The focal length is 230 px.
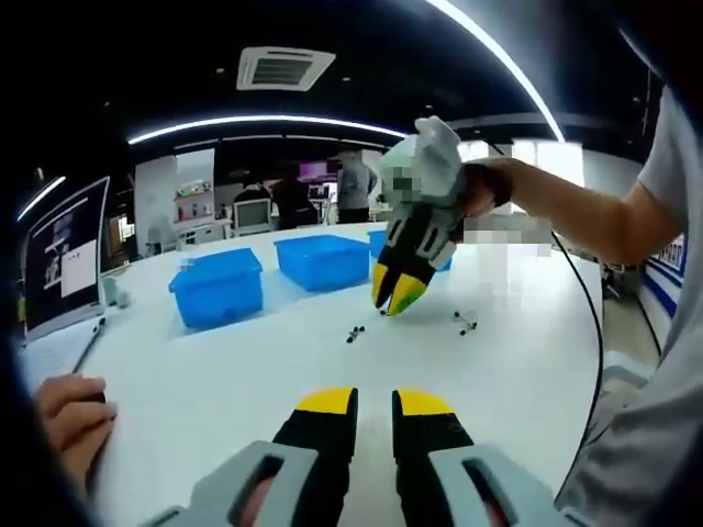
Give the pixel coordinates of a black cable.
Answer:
(588,296)

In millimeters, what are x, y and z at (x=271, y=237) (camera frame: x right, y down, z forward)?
(-379, -186, 852)

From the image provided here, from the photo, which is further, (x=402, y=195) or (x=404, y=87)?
(x=404, y=87)

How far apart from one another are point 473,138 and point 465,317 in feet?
17.155

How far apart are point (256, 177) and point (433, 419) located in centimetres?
507.0

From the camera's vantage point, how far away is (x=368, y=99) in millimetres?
2656

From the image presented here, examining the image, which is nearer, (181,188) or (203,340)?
(203,340)

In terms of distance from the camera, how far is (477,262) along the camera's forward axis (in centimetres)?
47.6

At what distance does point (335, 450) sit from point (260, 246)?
726mm

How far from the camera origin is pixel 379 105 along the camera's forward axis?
2.900m

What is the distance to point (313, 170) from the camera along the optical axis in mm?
2942

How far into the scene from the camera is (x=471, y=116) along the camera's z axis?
2998mm

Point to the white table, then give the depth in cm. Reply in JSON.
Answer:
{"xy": [220, 384], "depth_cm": 14.0}

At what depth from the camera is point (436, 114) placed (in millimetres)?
3134

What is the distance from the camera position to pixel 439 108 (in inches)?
112.20

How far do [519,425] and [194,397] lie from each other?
0.226m

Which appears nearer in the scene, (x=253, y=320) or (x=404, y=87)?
(x=253, y=320)

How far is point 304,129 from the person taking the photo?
3803mm

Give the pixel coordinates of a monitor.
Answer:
[66,253]

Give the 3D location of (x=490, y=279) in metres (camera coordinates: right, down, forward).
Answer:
(0.219, -0.009, 0.371)
